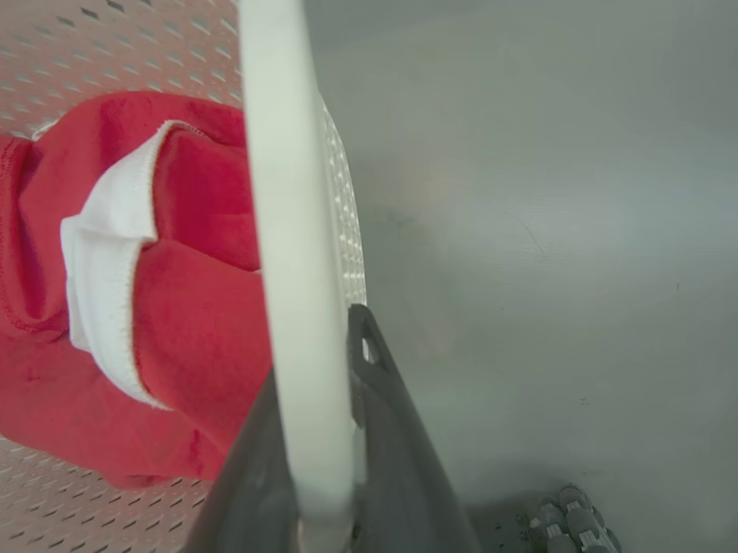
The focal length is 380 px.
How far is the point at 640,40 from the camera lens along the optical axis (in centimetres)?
32.7

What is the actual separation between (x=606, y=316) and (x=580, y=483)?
0.160 metres

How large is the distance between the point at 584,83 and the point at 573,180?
3.21 inches

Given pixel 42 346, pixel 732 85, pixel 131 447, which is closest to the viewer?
pixel 131 447

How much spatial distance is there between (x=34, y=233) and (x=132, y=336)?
0.367 ft

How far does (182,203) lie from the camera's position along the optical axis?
5.34 inches

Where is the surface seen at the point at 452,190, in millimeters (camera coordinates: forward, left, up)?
(366, -77, 80)

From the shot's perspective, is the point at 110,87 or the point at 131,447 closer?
the point at 131,447

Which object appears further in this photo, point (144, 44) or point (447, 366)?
point (447, 366)

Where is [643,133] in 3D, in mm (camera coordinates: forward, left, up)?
(327, -227, 118)

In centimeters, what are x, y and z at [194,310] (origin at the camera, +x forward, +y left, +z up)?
(11.7, 5.6, -1.1)

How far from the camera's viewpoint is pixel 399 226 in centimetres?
37.6

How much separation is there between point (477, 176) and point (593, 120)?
10.3 cm

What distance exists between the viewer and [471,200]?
1.188ft

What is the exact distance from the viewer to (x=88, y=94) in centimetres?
19.0

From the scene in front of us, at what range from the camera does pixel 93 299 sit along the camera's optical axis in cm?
11.2

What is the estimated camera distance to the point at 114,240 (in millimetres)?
121

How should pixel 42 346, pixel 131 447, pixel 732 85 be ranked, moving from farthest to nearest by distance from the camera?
1. pixel 732 85
2. pixel 42 346
3. pixel 131 447

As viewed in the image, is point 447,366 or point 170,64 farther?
point 447,366

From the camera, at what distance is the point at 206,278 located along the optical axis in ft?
0.400

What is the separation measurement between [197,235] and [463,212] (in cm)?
27.5

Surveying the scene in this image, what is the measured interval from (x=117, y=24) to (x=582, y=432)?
425 millimetres

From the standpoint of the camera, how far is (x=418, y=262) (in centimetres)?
37.1
